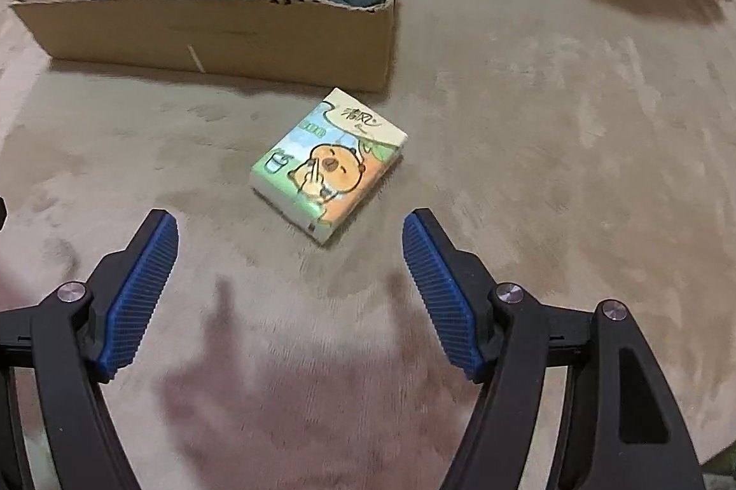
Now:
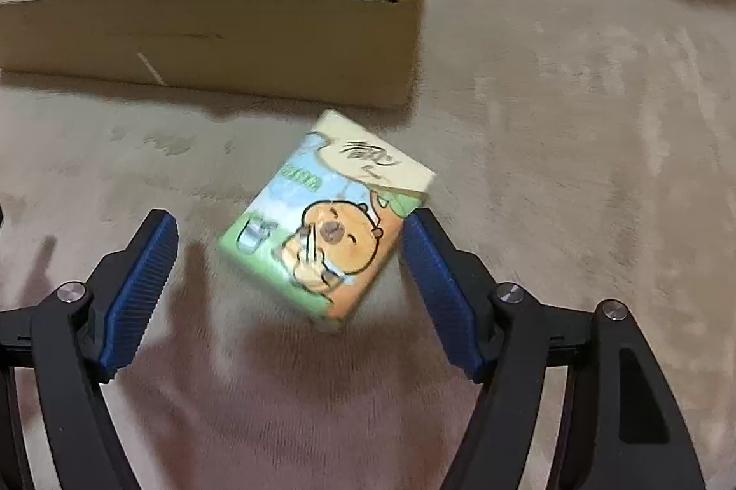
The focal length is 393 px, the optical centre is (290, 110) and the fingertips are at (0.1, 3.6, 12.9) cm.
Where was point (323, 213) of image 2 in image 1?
[325, 152]
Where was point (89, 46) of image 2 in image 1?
[147, 38]
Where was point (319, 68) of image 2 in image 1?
[323, 59]
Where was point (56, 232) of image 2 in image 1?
[114, 180]
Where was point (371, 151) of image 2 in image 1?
[362, 115]
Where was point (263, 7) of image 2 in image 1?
[287, 14]
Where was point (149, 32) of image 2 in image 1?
[200, 29]
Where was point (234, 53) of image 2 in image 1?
[263, 46]
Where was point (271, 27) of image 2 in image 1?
[292, 28]
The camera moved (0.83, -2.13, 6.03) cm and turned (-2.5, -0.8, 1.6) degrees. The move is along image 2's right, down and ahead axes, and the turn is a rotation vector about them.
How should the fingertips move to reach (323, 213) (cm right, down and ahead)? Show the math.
Match in image 1: (325, 152)
Lens distortion: small
Without the rotation = (325, 152) rotated by (2.5, 0.8, -1.6) degrees = (331, 134)
Shift in y = 134 - 213 = -79 px
Pixels from centre = 134 - 110 = 24 px
Depth = (focal length × move down - pixels from centre × move ahead) / shift = (393 × (-2.13) - 24 × 6.03) / (-79) = (-837.09 - 144.72) / (-79) = -981.81 / (-79) = 12.4 cm
Right of the camera ≈ 1.1 cm
Down from the camera ≈ 3.4 cm
From the fingertips = (right, down, depth) - fingertips = (1.1, 3.4, 12.4) - (0.1, 3.6, 12.9) = (1.0, -0.2, -0.5) cm
If I closed now, would that point be between the fingertips? yes
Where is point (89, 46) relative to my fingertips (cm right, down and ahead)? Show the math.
Match in image 1: (147, 38)
Lens distortion: too large to triangulate
Depth ≈ 15.9 cm
Right of the camera ≈ -9.1 cm
Down from the camera ≈ -2.9 cm
From the fingertips = (right, down, depth) - fingertips = (-9.1, -2.9, 15.9) - (0.1, 3.6, 12.9) = (-9.2, -6.5, 3.0) cm
If I closed now, would that point be between the fingertips? no
